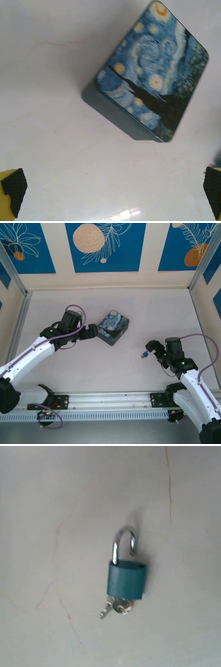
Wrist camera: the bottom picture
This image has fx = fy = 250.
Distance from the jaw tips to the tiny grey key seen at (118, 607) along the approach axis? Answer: 7.3cm.
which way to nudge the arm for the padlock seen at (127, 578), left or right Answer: Right.
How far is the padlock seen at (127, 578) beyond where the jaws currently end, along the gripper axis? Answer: 6.8cm.
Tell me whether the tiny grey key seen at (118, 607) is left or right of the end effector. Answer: Right.
